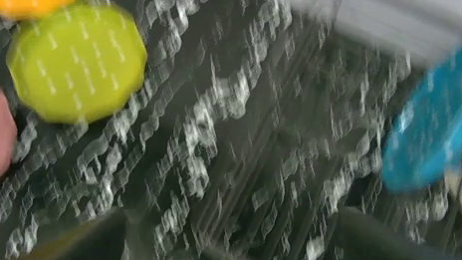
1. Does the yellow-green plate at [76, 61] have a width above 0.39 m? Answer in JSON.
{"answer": false}
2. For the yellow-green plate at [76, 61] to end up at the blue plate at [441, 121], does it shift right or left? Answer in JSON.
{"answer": "right"}
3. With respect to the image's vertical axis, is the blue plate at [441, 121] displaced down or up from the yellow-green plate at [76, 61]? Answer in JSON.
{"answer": "down"}
